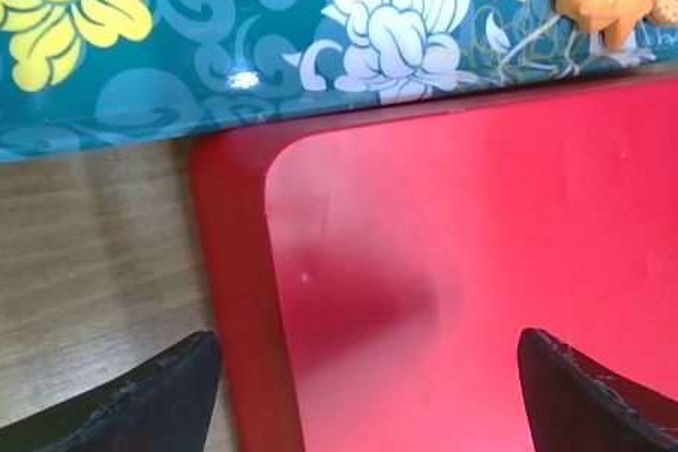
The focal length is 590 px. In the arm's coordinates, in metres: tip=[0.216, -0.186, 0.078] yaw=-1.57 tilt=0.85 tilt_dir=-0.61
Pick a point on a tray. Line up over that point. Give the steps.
Tray: at (54, 32)
Where the gripper would land: (351, 338)
Gap right in the picture ≈ -0.056 m
Gap up in the picture ≈ 0.080 m
Picture right, in the arm's axes = (cos(yaw), sin(yaw)) = (cos(-1.57), sin(-1.57)) = (0.001, -1.000)
Picture up, in the arm's axes = (-sin(yaw), cos(yaw)) = (1.000, 0.001)
Move = gap right × picture right + gap up × picture up = -0.056 × (0.001, -1.000) + 0.080 × (1.000, 0.001) = (0.080, 0.056) m
New position = tip + move = (0.216, -0.186) + (0.080, 0.056) = (0.296, -0.130) m
Distance to move = √(0.080² + 0.056²) = 0.098 m
Lined up before the move (within 0.02 m)? 0.098 ≥ 0.02, so no
